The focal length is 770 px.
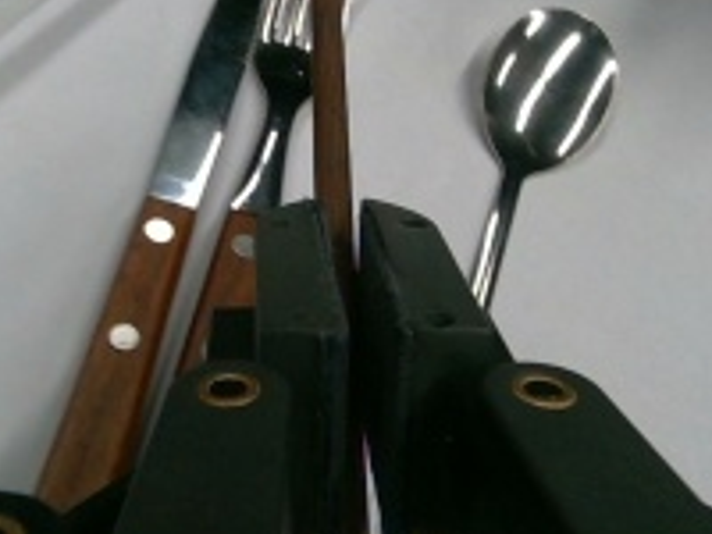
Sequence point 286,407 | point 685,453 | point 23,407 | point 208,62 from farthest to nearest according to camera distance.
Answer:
point 208,62, point 685,453, point 23,407, point 286,407

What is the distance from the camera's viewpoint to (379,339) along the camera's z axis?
8.4 cm

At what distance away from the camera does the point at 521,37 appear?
0.714ft

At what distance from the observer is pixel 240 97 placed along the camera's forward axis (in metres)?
0.204

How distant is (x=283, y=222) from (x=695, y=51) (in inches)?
8.19

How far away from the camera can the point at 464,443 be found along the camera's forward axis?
0.076 m

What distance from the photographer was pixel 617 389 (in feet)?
0.614

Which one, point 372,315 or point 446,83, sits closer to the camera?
point 372,315

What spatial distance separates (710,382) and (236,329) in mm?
148

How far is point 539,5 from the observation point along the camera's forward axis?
0.253 meters

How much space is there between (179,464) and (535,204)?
0.165 meters

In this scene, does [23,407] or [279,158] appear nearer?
[23,407]

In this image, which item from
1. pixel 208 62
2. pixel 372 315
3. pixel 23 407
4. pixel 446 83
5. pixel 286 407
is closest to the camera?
pixel 286 407

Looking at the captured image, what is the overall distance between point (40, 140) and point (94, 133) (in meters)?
0.013

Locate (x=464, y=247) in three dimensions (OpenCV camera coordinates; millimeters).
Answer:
(26, -5, 198)

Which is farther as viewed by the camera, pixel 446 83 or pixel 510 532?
pixel 446 83

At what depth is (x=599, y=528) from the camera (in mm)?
56

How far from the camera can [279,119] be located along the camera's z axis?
200 mm

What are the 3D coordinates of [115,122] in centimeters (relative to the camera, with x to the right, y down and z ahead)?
(-6.2, -3.7, 19.2)

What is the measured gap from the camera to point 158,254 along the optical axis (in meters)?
0.167

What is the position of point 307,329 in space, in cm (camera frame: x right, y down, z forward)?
(-0.5, 0.6, 7.5)

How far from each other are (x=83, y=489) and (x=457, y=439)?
0.288 feet

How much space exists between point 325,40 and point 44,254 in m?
0.087
